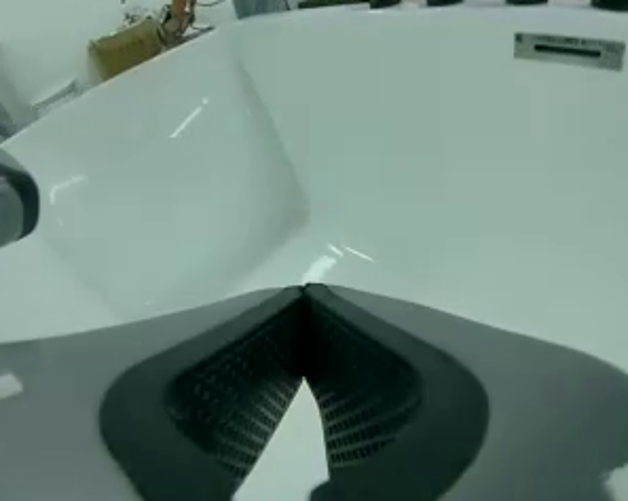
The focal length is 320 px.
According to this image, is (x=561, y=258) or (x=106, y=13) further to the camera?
(x=106, y=13)

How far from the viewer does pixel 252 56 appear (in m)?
0.628

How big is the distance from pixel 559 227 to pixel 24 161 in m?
0.932

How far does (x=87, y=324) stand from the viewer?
0.680 meters

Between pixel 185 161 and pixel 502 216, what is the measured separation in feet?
2.121

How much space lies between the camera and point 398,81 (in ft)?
1.301

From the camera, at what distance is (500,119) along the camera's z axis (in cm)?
32.7

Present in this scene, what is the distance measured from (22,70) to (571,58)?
3.493m

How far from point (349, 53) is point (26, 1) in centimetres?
321.7

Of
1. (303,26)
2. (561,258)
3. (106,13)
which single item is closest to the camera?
(561,258)

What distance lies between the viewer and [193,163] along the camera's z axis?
27.70 inches

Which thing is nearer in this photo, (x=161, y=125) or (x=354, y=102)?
(x=354, y=102)

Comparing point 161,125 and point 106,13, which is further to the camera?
point 106,13

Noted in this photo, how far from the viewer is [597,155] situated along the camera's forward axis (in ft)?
0.882

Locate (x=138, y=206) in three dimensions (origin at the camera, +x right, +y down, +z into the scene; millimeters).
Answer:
(-394, -80, 670)

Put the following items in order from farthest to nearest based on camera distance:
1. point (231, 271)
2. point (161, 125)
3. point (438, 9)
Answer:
point (231, 271), point (161, 125), point (438, 9)

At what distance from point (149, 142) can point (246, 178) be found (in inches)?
9.77

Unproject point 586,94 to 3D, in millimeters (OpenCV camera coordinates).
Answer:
(277, -131, 237)

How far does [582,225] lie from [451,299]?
293mm

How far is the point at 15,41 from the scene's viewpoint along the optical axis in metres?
1.703

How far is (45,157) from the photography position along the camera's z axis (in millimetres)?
534

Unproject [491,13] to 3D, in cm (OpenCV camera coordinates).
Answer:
(19.8, -23.5, 25.1)

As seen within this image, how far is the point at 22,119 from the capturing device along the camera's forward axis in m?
2.095
